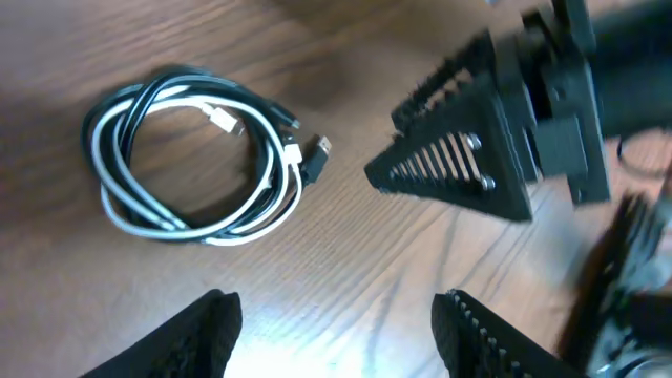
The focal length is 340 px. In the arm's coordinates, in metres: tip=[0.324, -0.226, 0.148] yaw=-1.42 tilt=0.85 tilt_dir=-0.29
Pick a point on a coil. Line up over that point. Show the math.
Coil: at (189, 158)
Going straight down, the gripper lands at: (235, 298)
Offset right in the image ≈ -0.039 m
Offset up in the image ≈ 0.093 m
Image right, in the arm's axes = (cos(yaw), sin(yaw)) = (cos(-1.42), sin(-1.42)) = (0.150, -0.989)
Image up, in the arm's axes = (-sin(yaw), cos(yaw)) = (0.989, 0.150)
Move = offset right · image right + offset up · image up = -0.039 · (0.150, -0.989) + 0.093 · (0.989, 0.150) = (0.086, 0.053) m
Target = tip + move = (0.324, -0.226) + (0.086, 0.053) = (0.410, -0.173) m
Length of the move = √(0.086² + 0.053²) = 0.101 m
Already lined up (within 0.02 m)? 0.101 ≥ 0.02, so no
